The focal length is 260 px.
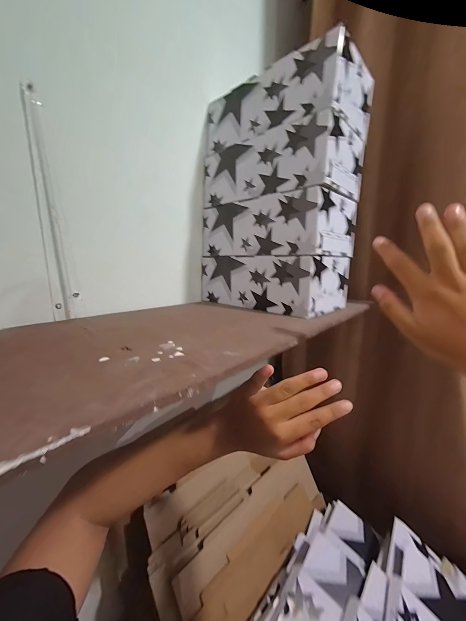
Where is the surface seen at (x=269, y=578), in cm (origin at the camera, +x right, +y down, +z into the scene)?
(7.0, 51.1, 48.7)

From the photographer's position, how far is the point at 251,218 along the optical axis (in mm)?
465

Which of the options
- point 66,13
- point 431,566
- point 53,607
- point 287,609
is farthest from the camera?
point 431,566

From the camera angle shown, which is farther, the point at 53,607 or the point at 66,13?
the point at 66,13

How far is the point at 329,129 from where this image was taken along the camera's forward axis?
14.14 inches

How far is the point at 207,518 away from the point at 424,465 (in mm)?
470

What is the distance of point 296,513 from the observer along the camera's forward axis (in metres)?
0.595

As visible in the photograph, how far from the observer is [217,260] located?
54.4 cm

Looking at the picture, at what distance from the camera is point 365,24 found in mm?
488

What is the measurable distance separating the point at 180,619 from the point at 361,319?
644 mm

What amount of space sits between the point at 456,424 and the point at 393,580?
0.985ft

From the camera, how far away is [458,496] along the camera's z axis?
1.704 feet

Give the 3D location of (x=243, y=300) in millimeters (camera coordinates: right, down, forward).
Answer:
(20, -20, 507)

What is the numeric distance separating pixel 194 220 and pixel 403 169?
433 mm

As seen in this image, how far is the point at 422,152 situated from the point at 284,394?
541 millimetres

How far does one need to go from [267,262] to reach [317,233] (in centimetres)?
9.8

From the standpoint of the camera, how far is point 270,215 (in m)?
0.436

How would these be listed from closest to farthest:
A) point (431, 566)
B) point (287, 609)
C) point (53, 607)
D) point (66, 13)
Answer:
point (53, 607) → point (66, 13) → point (287, 609) → point (431, 566)

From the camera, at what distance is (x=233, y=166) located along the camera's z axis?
0.483 m

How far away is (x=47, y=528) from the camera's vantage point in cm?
26.5

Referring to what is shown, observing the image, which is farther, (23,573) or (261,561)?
(261,561)

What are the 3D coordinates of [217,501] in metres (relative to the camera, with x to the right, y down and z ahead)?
(-0.032, 0.395, 0.528)

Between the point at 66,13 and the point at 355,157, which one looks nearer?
the point at 66,13
